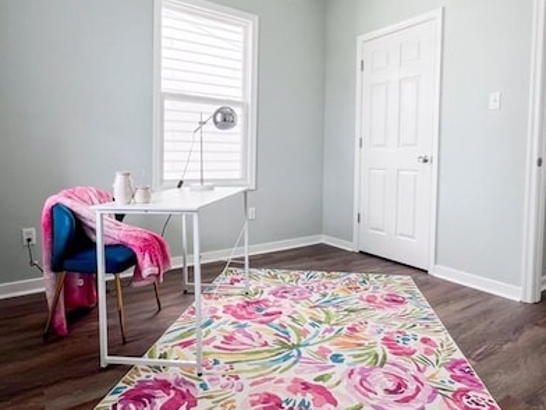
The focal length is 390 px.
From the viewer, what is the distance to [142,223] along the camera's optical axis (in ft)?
10.3

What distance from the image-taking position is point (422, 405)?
155 cm

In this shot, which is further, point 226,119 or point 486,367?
point 226,119

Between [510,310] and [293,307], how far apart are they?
138 cm

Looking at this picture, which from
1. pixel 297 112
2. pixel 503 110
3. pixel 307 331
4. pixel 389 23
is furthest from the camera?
pixel 297 112

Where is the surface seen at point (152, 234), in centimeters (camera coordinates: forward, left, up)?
(201, 60, -14)

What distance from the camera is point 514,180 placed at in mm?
2599

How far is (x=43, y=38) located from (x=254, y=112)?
1722 millimetres

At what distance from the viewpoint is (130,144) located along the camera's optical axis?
9.83 ft

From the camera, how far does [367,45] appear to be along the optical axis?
359 centimetres

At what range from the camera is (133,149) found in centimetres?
301

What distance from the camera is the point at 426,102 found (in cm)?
311

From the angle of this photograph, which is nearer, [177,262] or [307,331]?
[307,331]

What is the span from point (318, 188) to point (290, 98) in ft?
3.37

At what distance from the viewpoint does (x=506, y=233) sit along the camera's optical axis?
2.68 metres

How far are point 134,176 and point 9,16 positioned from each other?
4.20 feet

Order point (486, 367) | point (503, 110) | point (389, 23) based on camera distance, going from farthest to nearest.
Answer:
point (389, 23) → point (503, 110) → point (486, 367)

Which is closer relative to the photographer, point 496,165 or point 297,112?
point 496,165

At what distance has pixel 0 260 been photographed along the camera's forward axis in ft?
8.61

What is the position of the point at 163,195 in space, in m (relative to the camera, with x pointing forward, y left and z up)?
(2.15, 0.59, 0.06)

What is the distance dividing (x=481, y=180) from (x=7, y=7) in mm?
3410

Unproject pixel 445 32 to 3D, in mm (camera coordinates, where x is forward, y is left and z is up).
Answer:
(2896, -1357, 1357)

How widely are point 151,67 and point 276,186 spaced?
1595 millimetres
